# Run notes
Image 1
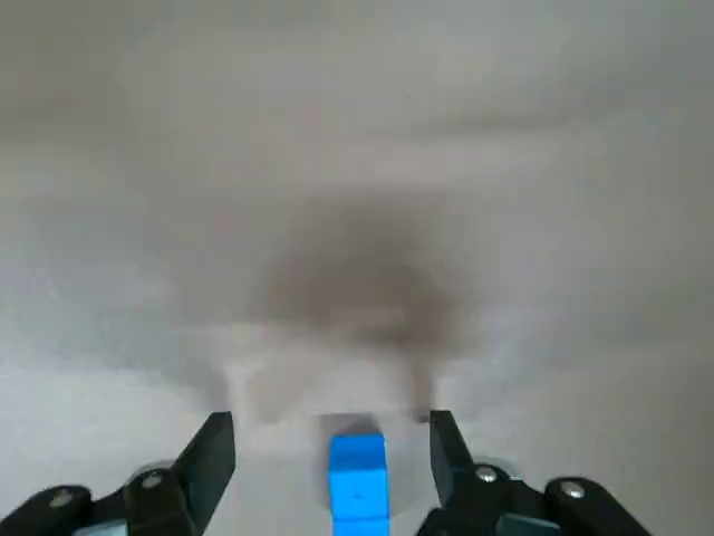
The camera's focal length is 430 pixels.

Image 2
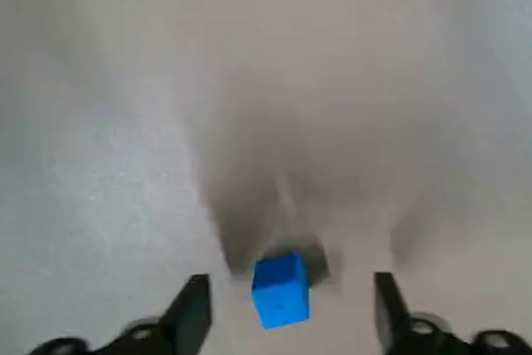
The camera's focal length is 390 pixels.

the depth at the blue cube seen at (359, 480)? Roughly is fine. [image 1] It's roughly 14 centimetres from the lens.
